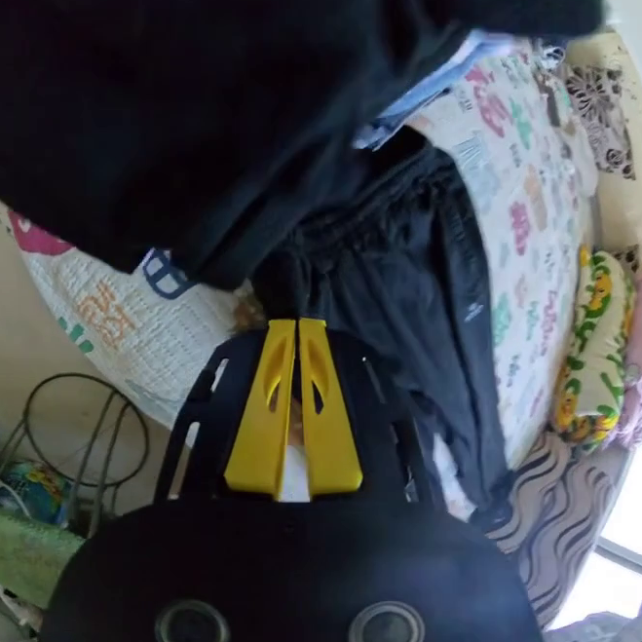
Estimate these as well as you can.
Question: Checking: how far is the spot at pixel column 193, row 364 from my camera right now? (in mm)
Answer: 251 millimeters

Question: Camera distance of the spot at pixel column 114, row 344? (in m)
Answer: 0.243 meters

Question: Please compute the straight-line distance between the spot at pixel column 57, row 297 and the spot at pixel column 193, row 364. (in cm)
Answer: 18.9 centimeters

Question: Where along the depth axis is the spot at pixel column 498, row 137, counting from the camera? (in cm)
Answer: 49.3 centimeters

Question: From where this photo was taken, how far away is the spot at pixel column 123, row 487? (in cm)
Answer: 72.1 centimeters

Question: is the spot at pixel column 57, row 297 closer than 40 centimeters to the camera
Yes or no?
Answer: yes

